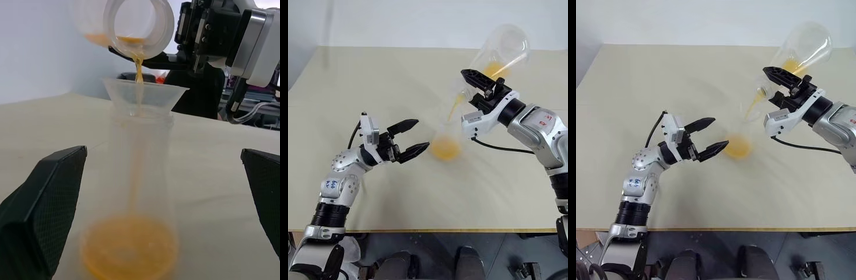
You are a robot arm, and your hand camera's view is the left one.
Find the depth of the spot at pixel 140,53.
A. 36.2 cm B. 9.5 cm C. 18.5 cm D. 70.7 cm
C
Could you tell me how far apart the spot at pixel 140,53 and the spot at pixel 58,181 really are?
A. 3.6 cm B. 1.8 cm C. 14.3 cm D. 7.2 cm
C
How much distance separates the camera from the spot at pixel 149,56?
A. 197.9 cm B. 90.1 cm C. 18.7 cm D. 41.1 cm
C
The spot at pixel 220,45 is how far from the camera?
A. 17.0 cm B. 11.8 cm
A
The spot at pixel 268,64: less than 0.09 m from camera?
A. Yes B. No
B
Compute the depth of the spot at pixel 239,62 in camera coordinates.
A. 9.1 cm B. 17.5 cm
B
